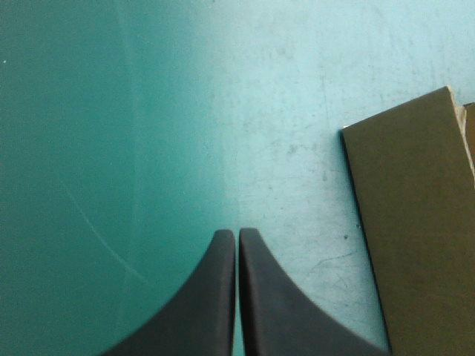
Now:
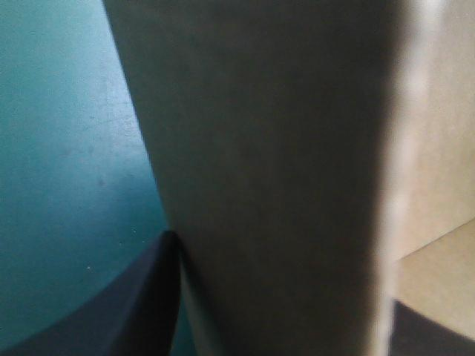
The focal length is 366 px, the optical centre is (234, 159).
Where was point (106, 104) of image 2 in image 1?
[329, 113]
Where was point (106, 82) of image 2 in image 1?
[328, 92]
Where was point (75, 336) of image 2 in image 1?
on the gripper
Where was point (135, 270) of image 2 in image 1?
on the gripper
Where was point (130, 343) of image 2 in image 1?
on the gripper
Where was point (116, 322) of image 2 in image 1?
on the gripper
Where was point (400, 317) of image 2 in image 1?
on the gripper
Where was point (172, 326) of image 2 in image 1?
on the gripper
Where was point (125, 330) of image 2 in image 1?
on the gripper
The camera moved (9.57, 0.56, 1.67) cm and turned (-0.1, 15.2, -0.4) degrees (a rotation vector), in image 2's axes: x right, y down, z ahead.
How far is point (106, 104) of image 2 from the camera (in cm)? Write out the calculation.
Match in image 1: (329, 113)
Lens distortion: small
Without the rotation = (329, 113) rotated by (0.1, -15.2, 0.4) degrees = (230, 114)
Parallax in x = 230 − 106 = 124 px
Pixels from centre = 230 − 234 = -4 px
Depth = (focal length × move right − pixels from centre × move ahead) / parallax = (366 × 9.57 − (-4) × 1.67) / 124 = (3502.62 − (-6.68)) / 124 = 3509.3 / 124 = 28.3 cm
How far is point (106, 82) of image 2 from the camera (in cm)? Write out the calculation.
Match in image 1: (328, 92)
Lens distortion: small
Without the rotation = (328, 92) rotated by (0.1, -15.2, 0.4) degrees = (229, 94)
Parallax in x = 229 − 106 = 123 px
Pixels from centre = 229 − 234 = -5 px
Depth = (focal length × move right − pixels from centre × move ahead) / parallax = (366 × 9.57 − (-5) × 1.67) / 123 = (3502.62 − (-8.35)) / 123 = 3510.97 / 123 = 28.5 cm
